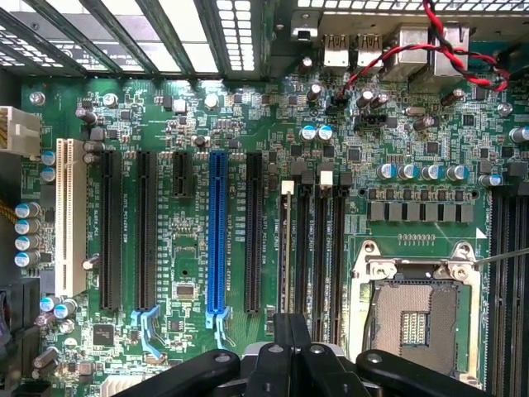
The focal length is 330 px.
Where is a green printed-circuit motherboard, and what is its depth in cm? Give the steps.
Pixel: (303, 207)
Edges: (42, 237), (488, 231)
Apparent size = √((488 − 42)² + (237 − 231)²) = 446 px
Real size ≈ 26.2 cm
Depth = focal length × real size / apparent size = 330 × 26.2 / 446 = 19.4 cm
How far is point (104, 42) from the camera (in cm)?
15.0
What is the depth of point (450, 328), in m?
0.190
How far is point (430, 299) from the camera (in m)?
0.189
